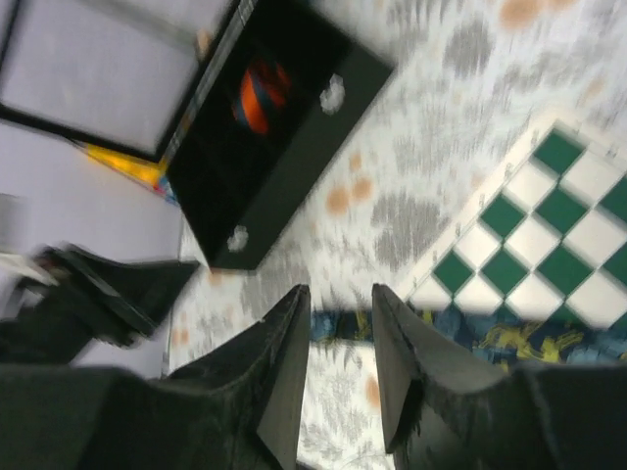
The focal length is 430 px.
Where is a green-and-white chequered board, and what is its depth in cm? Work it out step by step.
Location: (588, 240)
Edges: (575, 320), (597, 129)
Size in pixels = √((597 − 575)² + (320 − 129)²) = 192 px
Real size ≈ 16.5 cm
Depth = focal length × real size / size in pixels = 430 × 16.5 / 192 = 37.0 cm
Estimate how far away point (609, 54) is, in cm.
36.4
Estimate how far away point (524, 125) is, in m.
0.404
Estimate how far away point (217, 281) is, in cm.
69.9
